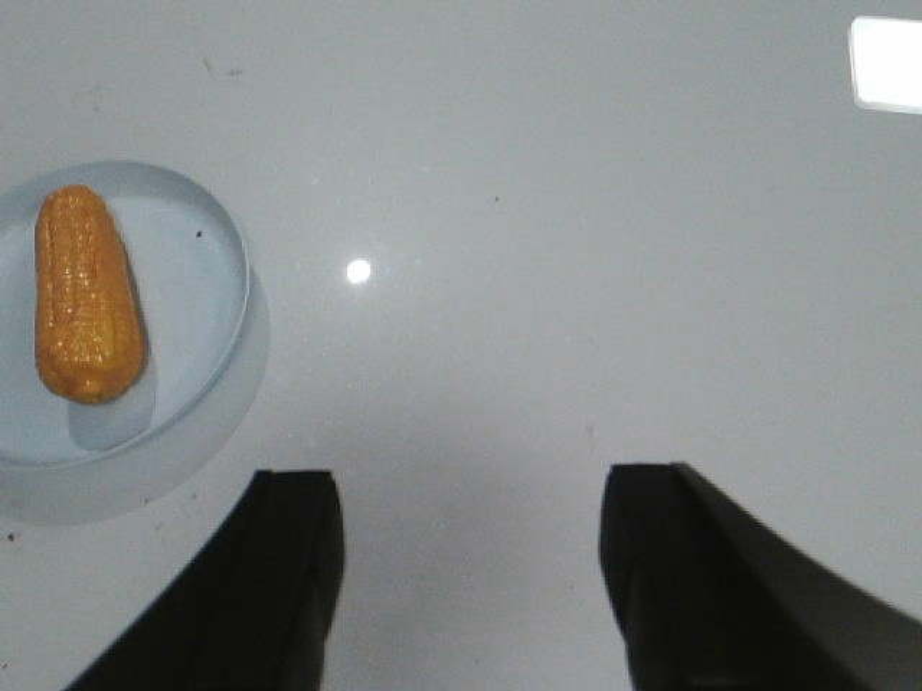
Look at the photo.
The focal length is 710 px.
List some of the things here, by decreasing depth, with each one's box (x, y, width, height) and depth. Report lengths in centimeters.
light blue plate: [0, 161, 249, 308], 41.5 cm
orange corn cob: [35, 186, 111, 217], 34.4 cm

